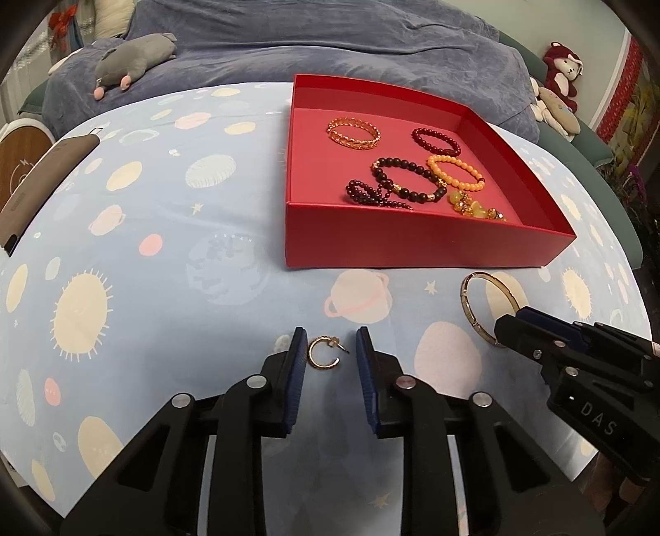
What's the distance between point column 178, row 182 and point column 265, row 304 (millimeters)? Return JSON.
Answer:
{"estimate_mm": 139}
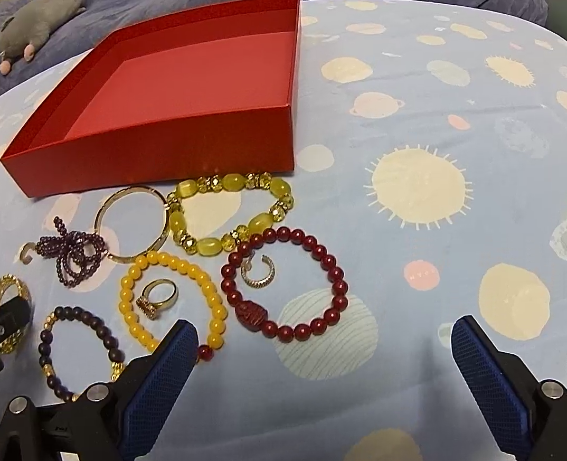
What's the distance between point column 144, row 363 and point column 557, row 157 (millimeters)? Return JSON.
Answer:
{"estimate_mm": 300}
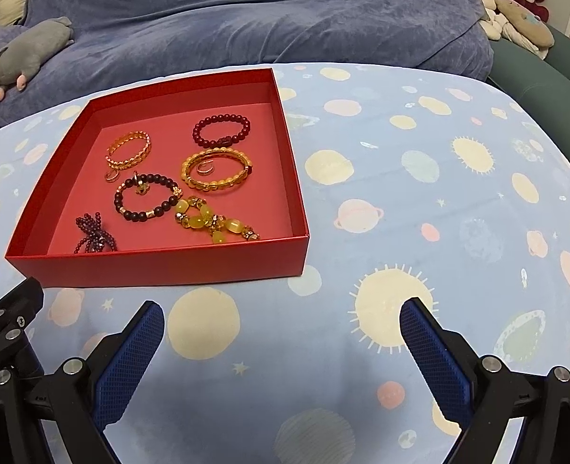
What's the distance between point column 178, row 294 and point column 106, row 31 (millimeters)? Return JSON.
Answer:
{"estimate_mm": 1323}
